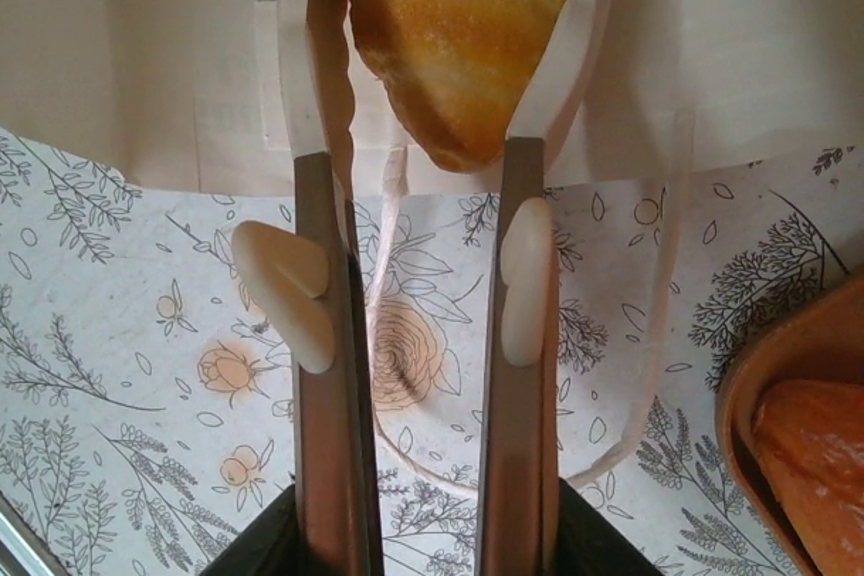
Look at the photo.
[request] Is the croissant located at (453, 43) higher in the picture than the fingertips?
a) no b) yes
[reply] b
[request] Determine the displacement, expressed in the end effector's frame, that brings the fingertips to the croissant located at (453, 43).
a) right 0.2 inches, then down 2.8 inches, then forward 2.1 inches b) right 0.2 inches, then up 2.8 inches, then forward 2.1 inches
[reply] b
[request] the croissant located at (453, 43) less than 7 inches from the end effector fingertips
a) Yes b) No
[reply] a
